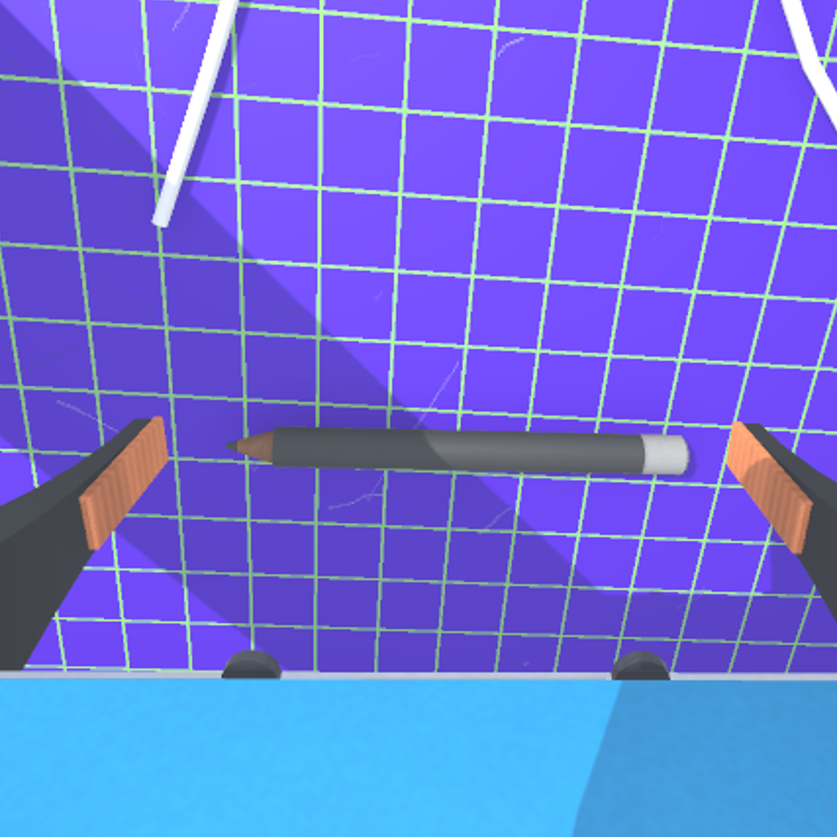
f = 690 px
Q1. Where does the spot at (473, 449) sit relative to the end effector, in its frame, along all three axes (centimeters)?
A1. Right 0.6 centimeters, then down 2.8 centimeters, then forward 4.7 centimeters

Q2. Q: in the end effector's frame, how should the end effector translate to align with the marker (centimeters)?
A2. Right 0.5 centimeters, then down 2.8 centimeters

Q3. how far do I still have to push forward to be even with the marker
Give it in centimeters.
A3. 4.7 centimeters

